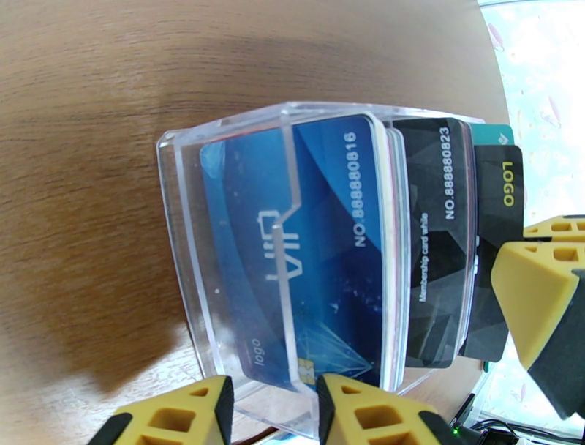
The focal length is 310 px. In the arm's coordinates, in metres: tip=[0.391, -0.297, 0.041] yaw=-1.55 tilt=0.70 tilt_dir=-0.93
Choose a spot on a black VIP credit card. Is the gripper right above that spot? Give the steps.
Black VIP credit card: at (437, 144)
Where the gripper would land: (280, 377)
Error right in the image ≈ 0.032 m
Error up in the image ≈ 0.074 m
Image right, in the arm's axes = (cos(yaw), sin(yaw)) = (cos(-1.55), sin(-1.55)) = (0.021, -1.000)
Image up, in the arm's axes = (-sin(yaw), cos(yaw)) = (1.000, 0.021)
Move = error right · image right + error up · image up = 0.032 · (0.021, -1.000) + 0.074 · (1.000, 0.021) = (0.075, -0.030) m
Goal = tip + move = (0.391, -0.297) + (0.075, -0.030) = (0.466, -0.327) m
Length of the move = √(0.075² + (-0.030)²) = 0.081 m
Lined up (within 0.02 m)? 0.081 ≥ 0.02, so no
